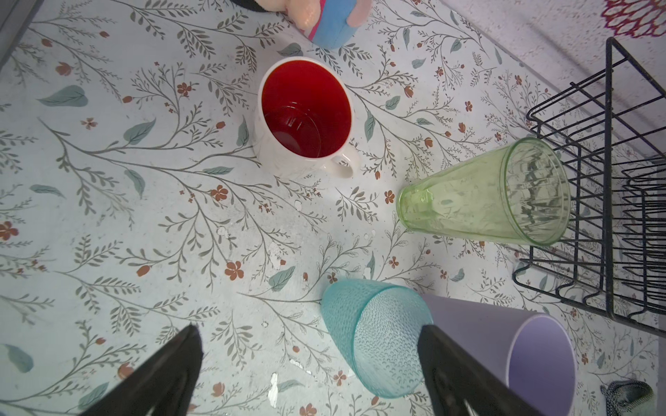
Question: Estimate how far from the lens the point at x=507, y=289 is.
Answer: about 36.1 centimeters

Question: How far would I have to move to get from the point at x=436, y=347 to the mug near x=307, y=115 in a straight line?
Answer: about 24.1 centimeters

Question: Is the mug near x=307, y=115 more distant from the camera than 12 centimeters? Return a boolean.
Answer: true

